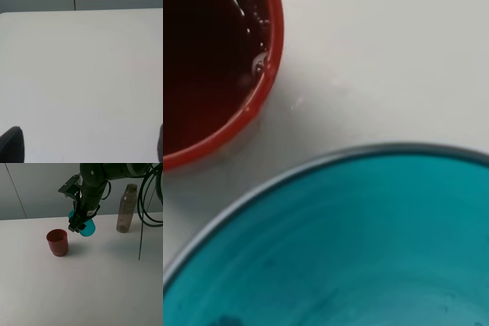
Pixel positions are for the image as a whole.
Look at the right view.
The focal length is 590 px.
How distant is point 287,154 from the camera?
10.00 inches

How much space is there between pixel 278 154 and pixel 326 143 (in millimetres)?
21

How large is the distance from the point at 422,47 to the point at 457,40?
0.017m

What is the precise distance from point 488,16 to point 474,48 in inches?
0.63

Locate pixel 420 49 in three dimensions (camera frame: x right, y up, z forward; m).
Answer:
(0.042, 0.051, 0.265)

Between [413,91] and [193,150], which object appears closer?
[193,150]

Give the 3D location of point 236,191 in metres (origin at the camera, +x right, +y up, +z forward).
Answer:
(-0.037, -0.012, 0.253)

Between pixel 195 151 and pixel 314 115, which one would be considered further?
pixel 314 115

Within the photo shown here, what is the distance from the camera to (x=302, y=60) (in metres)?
0.258

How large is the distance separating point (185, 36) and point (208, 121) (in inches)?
1.28

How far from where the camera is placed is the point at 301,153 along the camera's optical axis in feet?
0.834

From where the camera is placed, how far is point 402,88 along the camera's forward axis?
0.264 m

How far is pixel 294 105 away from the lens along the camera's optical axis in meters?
0.256

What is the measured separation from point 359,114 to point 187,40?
0.248ft

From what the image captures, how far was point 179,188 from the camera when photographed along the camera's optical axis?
25.1 centimetres

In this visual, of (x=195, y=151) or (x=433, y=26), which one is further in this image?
(x=433, y=26)

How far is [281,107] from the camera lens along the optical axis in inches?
10.07

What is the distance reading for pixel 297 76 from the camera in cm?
25.7

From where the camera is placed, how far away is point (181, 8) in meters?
0.230

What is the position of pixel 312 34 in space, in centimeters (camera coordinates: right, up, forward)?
(-0.6, 5.5, 25.8)

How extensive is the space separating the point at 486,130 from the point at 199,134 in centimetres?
12.6
